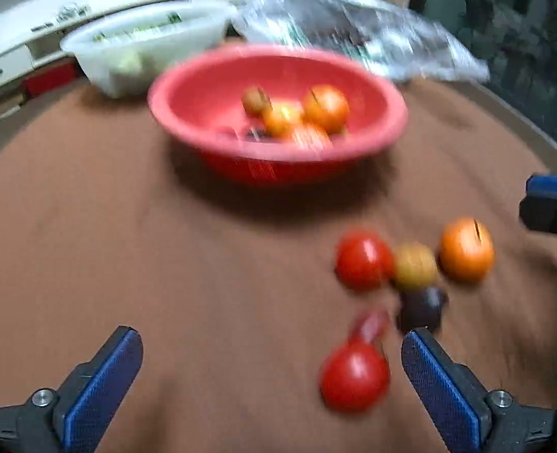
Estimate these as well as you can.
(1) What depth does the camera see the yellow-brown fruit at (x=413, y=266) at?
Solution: 17.6 cm.
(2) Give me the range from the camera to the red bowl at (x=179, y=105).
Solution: 26.3 cm.
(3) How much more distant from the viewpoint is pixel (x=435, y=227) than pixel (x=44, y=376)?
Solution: 9.4 cm.
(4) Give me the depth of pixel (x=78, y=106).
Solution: 35.9 cm.
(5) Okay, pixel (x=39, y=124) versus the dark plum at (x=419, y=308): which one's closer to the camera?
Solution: The dark plum at (x=419, y=308).
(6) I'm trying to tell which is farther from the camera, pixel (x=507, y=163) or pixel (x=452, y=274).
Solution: Pixel (x=507, y=163).
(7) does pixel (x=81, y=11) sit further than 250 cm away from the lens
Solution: Nope.
